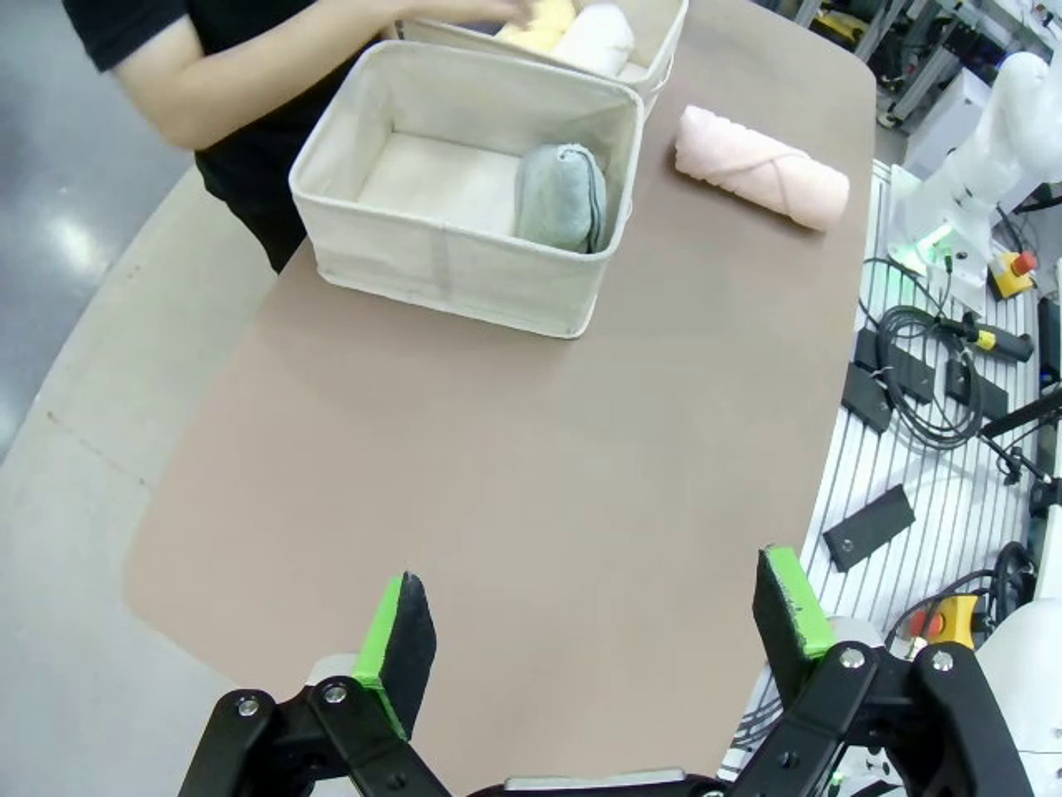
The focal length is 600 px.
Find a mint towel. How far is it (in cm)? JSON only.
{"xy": [565, 190], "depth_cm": 46.9}
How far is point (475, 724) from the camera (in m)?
0.469
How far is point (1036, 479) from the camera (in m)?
0.746
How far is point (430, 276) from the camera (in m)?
0.527
